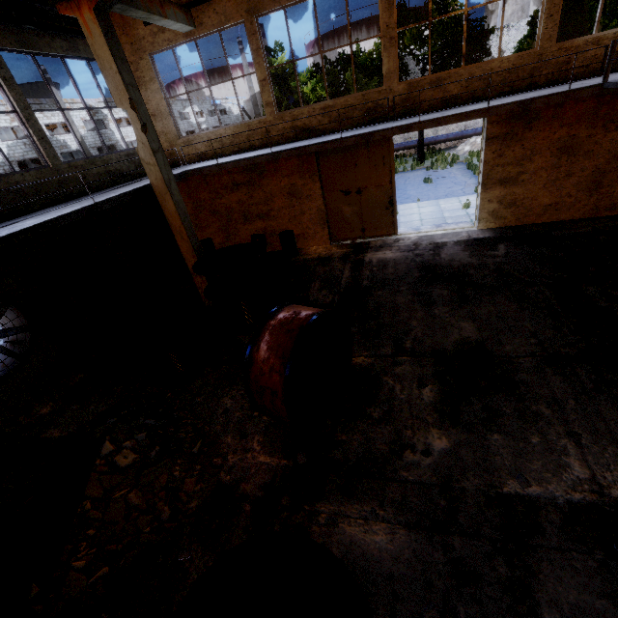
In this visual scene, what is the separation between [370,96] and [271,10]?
3850 mm

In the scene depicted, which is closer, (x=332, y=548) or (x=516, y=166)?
(x=332, y=548)

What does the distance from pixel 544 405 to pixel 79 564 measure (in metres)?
7.46

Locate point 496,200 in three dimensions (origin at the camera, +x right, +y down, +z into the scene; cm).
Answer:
(655, -379, 1077)

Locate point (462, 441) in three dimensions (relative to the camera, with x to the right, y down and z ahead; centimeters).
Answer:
(241, 209, 486)

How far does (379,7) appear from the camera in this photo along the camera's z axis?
28.9ft

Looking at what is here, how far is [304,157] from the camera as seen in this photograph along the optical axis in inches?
449

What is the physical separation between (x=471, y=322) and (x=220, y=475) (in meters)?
6.16

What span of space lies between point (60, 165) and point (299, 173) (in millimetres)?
7415

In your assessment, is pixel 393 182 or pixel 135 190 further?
pixel 393 182

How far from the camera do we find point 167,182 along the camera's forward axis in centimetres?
845

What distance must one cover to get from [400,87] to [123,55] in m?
7.66

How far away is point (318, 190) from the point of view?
12.0 meters

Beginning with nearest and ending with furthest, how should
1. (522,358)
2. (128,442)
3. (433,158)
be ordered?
1. (128,442)
2. (522,358)
3. (433,158)

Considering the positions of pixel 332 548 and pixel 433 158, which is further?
pixel 433 158

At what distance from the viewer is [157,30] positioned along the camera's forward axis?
33.6ft

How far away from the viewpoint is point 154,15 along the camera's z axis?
27.4 feet

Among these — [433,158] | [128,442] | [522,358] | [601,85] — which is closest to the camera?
[128,442]

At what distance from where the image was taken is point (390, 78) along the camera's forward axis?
959cm

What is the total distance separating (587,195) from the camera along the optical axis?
10109mm

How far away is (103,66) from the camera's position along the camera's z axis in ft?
23.4

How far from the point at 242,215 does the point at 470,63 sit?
65.7 ft

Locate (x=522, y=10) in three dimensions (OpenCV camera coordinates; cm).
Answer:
(2128, -2974, 3075)
